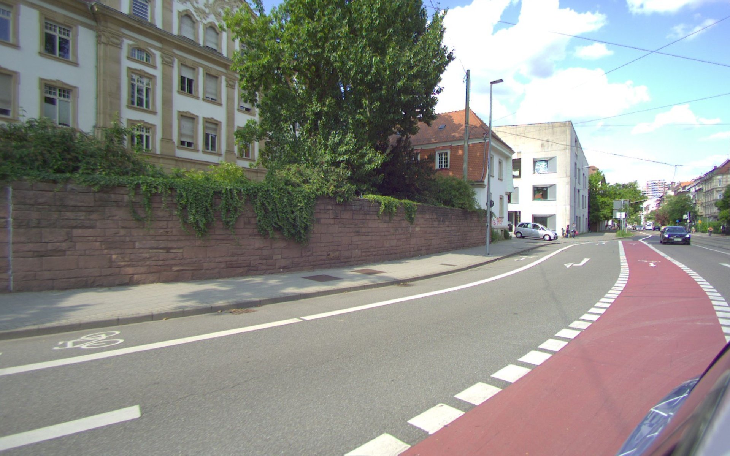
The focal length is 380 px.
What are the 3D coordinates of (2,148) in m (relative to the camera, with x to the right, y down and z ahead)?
(-7.57, -1.53, 8.00)

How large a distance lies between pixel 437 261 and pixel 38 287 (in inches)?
487

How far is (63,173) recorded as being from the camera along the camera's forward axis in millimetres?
8289

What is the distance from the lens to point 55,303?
6.97 m

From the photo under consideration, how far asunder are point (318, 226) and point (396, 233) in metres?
4.57

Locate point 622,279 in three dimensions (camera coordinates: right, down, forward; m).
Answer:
(7.74, 1.58, 11.13)

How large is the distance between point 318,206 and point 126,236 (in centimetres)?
548

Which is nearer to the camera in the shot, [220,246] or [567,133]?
[220,246]

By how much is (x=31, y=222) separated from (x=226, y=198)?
4.05 meters

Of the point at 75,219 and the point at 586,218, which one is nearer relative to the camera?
the point at 75,219

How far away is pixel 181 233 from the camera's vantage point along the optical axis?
957cm

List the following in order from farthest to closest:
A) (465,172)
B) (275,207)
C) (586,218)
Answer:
1. (586,218)
2. (465,172)
3. (275,207)

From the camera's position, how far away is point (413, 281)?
1127 centimetres

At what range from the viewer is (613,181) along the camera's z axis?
239 ft

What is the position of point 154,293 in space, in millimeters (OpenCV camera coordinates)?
(-4369, 1438, 8042)

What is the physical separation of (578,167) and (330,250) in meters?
50.5

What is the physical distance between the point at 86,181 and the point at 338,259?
7.40 meters

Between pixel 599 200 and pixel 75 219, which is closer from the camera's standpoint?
pixel 75 219

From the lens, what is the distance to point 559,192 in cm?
4594

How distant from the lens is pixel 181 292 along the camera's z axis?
8.21 metres

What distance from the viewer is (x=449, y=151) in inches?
1189

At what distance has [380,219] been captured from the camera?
14.8 meters

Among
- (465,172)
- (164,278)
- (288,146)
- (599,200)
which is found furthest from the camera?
(599,200)
